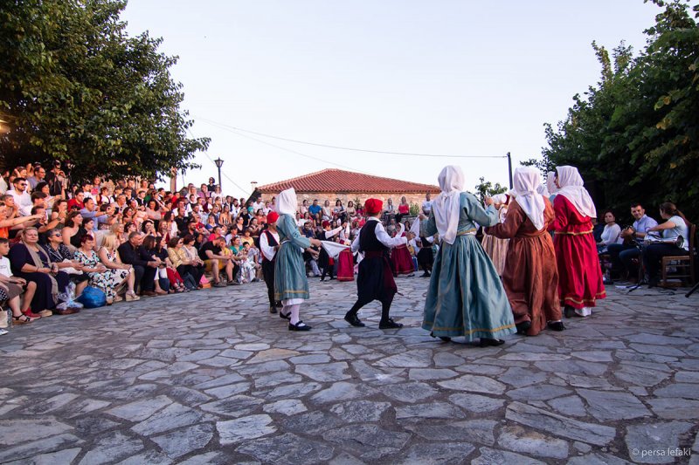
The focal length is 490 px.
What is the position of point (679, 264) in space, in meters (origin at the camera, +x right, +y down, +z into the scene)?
(6.03, 0.59, 8.88)

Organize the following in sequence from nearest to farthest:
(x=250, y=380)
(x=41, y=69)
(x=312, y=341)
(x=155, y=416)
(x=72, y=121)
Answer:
(x=155, y=416), (x=250, y=380), (x=312, y=341), (x=41, y=69), (x=72, y=121)

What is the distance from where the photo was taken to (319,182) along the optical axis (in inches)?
1559

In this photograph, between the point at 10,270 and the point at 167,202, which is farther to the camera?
the point at 167,202

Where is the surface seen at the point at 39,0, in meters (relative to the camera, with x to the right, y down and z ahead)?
(-6.82, -5.12, 10.69)

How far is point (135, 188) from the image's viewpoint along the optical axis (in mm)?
17141

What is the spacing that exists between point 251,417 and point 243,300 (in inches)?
270

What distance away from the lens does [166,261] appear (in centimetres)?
1198

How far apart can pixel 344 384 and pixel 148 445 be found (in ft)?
5.17

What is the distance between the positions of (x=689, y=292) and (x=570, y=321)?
264 centimetres

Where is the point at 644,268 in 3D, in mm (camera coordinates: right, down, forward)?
(5693, 692, 9367)

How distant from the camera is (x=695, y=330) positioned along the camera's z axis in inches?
213

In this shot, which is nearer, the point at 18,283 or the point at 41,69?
the point at 18,283

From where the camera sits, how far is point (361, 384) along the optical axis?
400cm

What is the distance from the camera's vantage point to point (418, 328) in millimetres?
6254

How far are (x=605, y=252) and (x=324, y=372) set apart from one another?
28.4ft

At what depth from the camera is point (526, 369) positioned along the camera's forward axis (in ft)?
13.8

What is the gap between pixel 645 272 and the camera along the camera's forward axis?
9.45 m

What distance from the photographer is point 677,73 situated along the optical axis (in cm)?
926

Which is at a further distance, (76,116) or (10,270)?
(76,116)

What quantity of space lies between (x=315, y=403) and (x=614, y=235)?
31.4ft

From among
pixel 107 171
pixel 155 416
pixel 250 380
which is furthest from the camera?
pixel 107 171

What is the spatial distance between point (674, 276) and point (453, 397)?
23.9ft
